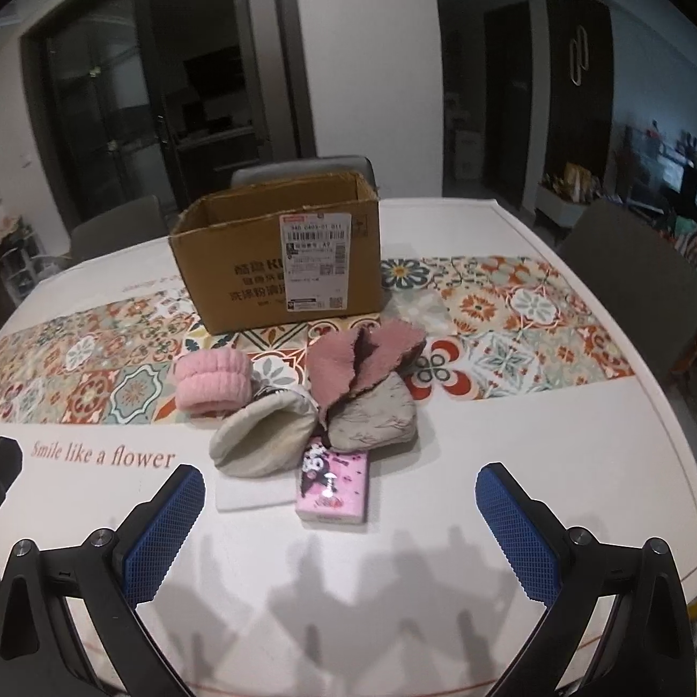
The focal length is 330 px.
Query: If a report wrongly lists one of the pink tissue pack or the box located at [285, 250] as the smaller, which one does it list?
Result: the box
Query: Which one is the better candidate to cover up the other by being placed over it, the pink tissue pack or the box located at [285, 250]?
Result: the box
